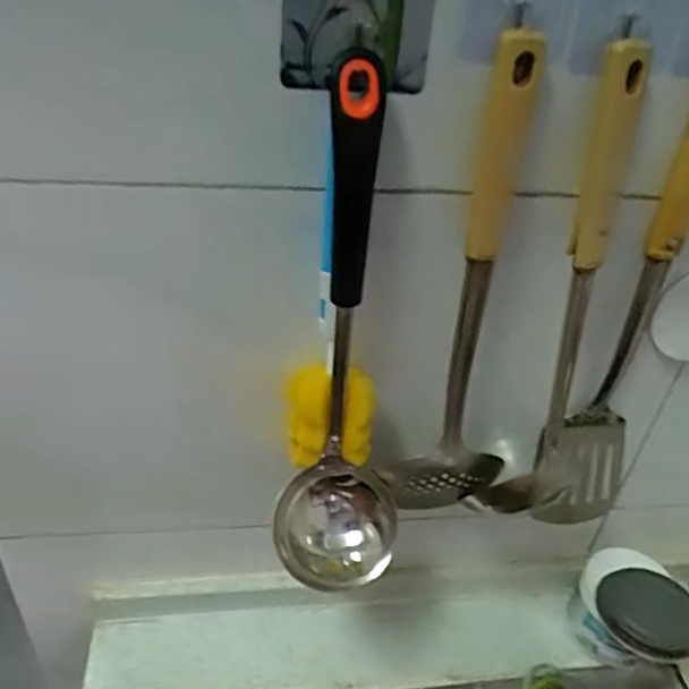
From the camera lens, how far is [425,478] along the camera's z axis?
0.467 metres

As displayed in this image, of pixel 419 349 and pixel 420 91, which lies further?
pixel 419 349

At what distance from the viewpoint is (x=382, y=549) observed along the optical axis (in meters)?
0.447

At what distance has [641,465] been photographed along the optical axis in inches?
22.35

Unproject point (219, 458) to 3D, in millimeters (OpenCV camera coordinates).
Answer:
(-103, 93, 548)

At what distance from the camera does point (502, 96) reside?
34.6 centimetres

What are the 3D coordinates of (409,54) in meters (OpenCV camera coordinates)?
(0.033, -0.149, 0.344)

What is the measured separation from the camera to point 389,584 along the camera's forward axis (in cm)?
61.8

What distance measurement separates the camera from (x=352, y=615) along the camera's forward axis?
611 mm

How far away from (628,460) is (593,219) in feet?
0.880

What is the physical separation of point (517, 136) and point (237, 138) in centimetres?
20.9

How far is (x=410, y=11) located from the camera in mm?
330

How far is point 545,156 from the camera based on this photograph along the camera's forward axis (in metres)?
0.384

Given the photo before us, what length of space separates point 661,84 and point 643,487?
0.368 m

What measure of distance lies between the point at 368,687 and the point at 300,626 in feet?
0.254

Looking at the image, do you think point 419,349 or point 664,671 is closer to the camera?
point 419,349

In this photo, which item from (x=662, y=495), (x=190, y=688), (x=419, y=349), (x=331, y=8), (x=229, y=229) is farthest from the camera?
(x=662, y=495)

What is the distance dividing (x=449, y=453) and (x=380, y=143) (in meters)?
0.223

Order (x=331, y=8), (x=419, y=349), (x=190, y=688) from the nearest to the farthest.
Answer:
(x=331, y=8) < (x=419, y=349) < (x=190, y=688)

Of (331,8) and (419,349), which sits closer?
(331,8)

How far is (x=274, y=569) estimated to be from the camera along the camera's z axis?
594mm

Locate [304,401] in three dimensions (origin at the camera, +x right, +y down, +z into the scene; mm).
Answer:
(-27, 38, 448)

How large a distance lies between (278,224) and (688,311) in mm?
289
